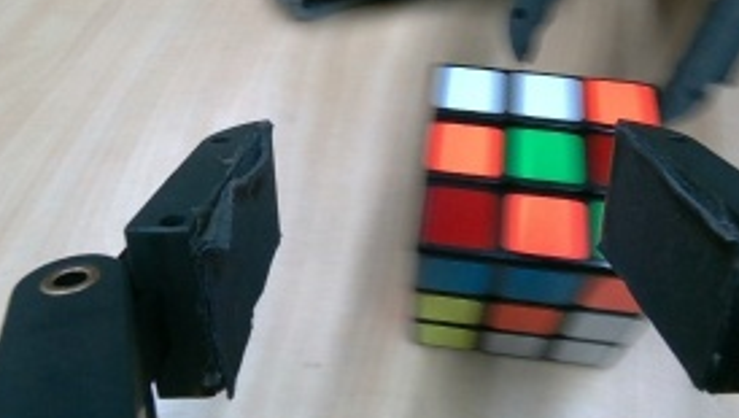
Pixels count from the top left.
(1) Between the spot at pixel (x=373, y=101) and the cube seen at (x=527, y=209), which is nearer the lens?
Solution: cube seen at (x=527, y=209)
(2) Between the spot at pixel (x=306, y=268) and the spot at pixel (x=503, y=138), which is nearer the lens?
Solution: spot at pixel (x=503, y=138)
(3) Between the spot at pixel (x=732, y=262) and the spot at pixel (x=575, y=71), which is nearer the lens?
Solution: spot at pixel (x=732, y=262)
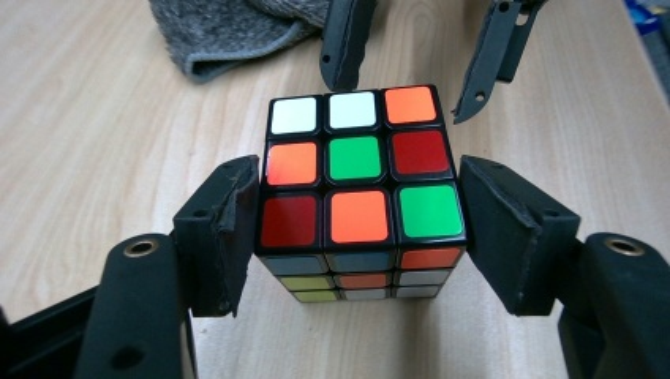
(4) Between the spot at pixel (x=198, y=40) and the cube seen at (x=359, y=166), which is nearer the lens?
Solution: cube seen at (x=359, y=166)
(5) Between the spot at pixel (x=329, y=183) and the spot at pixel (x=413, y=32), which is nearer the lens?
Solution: spot at pixel (x=329, y=183)
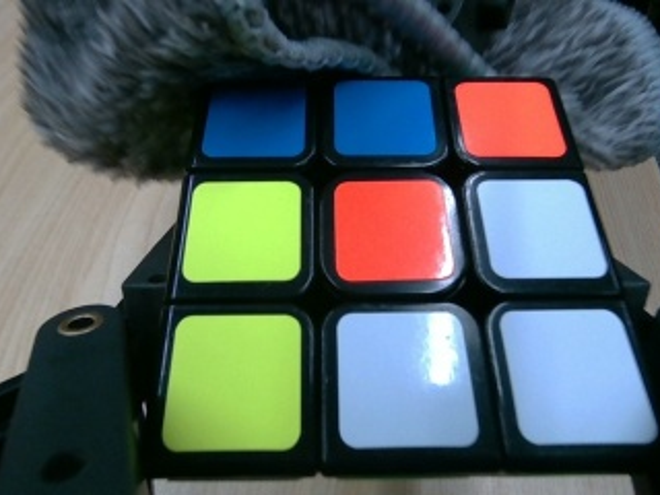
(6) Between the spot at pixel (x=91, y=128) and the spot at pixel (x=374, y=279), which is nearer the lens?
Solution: spot at pixel (x=374, y=279)
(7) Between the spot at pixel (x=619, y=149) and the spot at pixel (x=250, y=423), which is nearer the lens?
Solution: spot at pixel (x=250, y=423)
